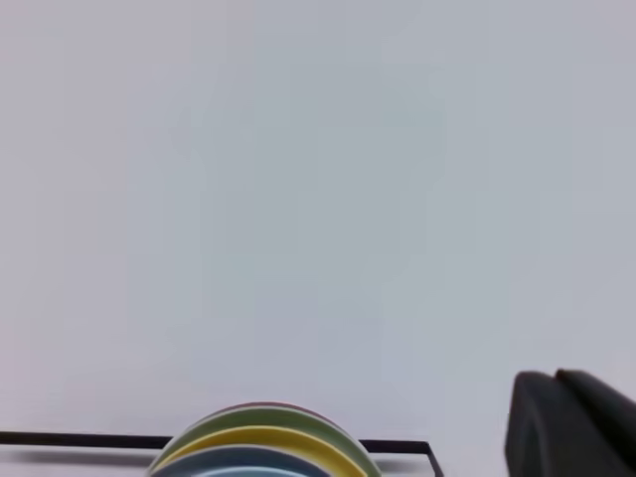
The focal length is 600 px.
Can you tell how far the spot at pixel (x=491, y=270) is from the camera? Tell me briefly.
Around 47.3 cm.

Are the camera and the spot at pixel (x=392, y=140) separated by more than 20 cm?
yes

Give me the depth of the spot at pixel (x=465, y=195). Tell me briefly.
Somewhere near 46.1 cm.

Camera distance of the spot at pixel (x=153, y=55)? Tell me briefly.
Depth: 42.9 cm.

Give the depth of the spot at pixel (x=390, y=217) relative to the camera. Tell me briefly.
46.1 cm, roughly.

In this picture, how far from the camera is the spot at pixel (x=465, y=203)? Tell me briefly.
Roughly 46.2 cm.

How far away does the spot at pixel (x=413, y=367) sit from the point where this was shot? Tell me briefly.
Depth: 48.4 cm.

